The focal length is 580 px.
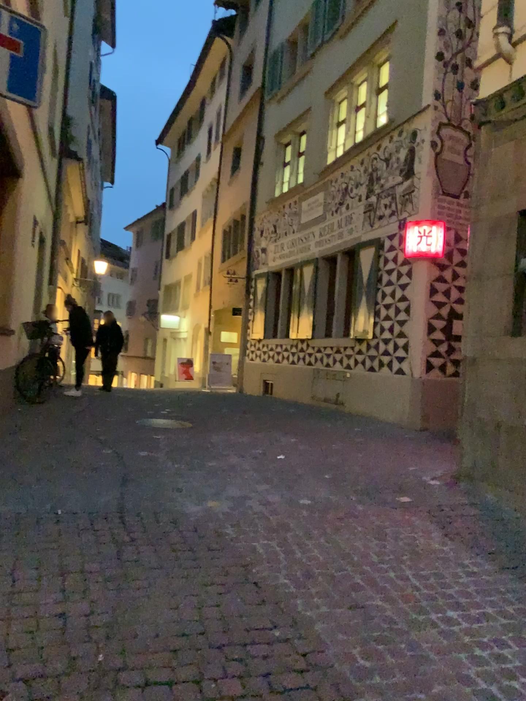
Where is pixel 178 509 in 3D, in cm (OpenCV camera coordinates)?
(-57, 113, 393)

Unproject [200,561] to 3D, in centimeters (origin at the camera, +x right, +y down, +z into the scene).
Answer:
(-34, 119, 317)

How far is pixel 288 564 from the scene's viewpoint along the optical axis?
326 cm

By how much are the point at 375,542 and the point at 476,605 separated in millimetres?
839

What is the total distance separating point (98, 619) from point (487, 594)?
6.59ft

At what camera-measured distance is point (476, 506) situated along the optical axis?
15.4 ft

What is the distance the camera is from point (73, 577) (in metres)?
2.78

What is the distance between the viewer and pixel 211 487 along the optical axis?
15.0 ft

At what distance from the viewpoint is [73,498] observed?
3.87m

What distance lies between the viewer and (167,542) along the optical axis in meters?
3.35

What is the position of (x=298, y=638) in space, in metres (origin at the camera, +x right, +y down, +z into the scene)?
(0.16, 1.28, 2.52)

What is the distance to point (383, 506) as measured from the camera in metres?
4.50

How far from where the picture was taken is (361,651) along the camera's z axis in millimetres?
2477

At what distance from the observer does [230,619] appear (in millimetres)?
2602
